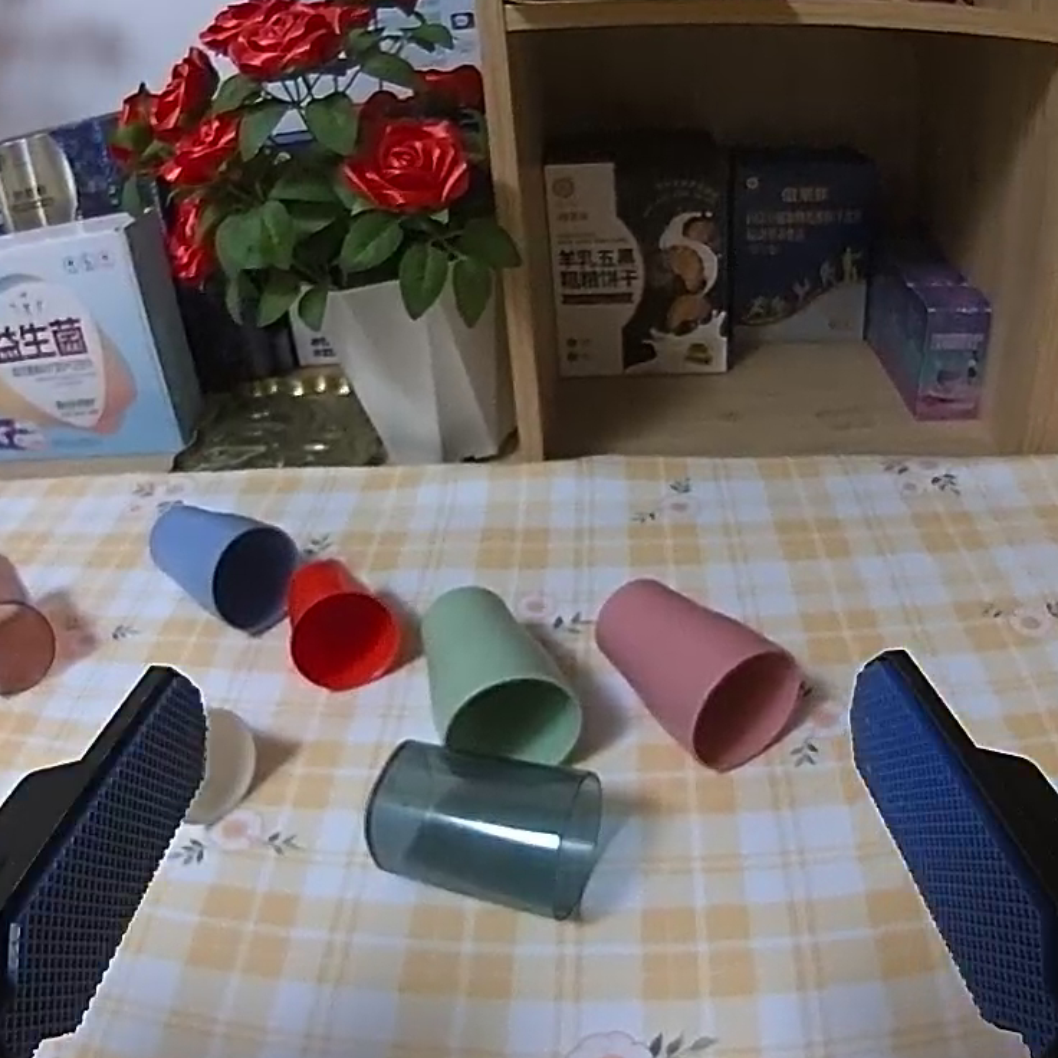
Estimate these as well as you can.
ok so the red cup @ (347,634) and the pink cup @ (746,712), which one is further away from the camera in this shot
the red cup
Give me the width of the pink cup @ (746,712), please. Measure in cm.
6.3 centimetres
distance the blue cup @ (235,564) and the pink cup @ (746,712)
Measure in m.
0.329 metres
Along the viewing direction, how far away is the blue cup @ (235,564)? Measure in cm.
55.3 centimetres
